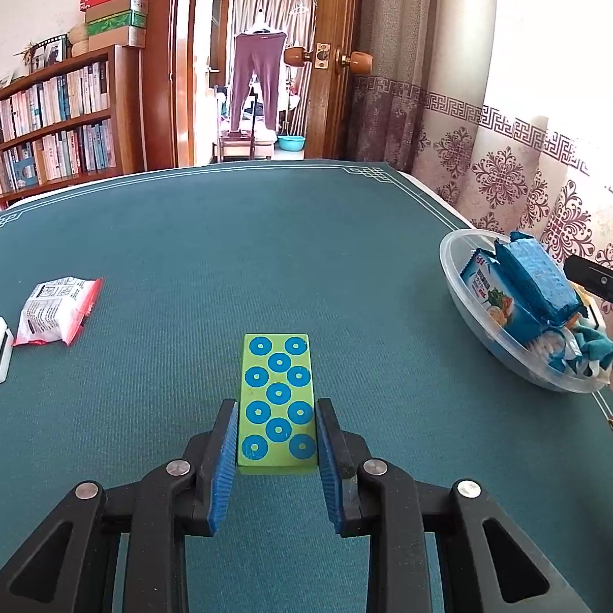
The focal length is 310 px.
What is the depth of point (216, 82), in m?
2.184
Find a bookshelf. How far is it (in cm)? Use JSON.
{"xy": [103, 140], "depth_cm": 91.8}
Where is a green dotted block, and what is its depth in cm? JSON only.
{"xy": [276, 417], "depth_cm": 11.4}
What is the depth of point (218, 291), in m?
0.245
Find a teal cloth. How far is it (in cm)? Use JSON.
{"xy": [208, 256], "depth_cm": 27.8}
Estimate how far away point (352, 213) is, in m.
0.362
